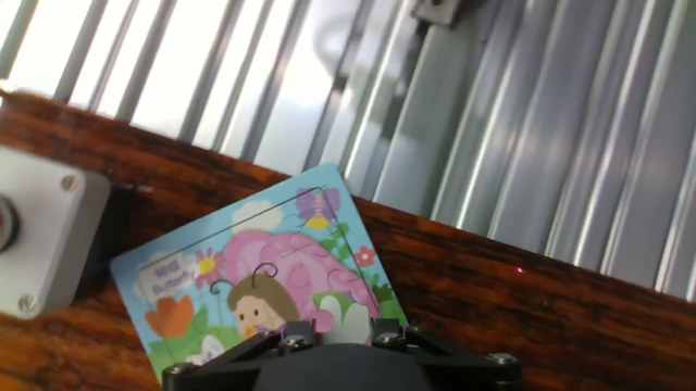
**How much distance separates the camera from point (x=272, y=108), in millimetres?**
315 mm.

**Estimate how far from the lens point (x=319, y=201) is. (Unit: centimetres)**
30.6 cm.

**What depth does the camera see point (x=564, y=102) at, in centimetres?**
32.9 cm.

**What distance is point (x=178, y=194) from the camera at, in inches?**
12.0 in.

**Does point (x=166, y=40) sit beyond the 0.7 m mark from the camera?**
No.

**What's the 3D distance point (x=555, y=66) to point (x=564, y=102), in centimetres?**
2.5 cm.

